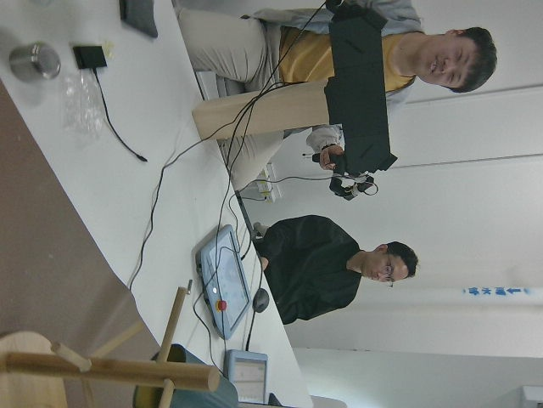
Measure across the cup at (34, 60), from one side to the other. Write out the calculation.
Actual span ≈ 5.4 cm
Opposite edges: (32, 43), (37, 79)
Span in pixels = sqrt((37 - 32)^2 + (79 - 43)^2) = 36 px
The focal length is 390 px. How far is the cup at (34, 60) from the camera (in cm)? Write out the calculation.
Distance = focal length * actual span / span in pixels = 390 * 5.4 / 36 = 58.5 cm
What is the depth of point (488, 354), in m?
2.360
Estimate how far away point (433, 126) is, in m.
2.329
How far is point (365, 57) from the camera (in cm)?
95.5
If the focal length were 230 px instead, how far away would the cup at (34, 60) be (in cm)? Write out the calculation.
Distance = focal length * actual span / span in pixels = 230 * 5.4 / 36 = 34.5 cm
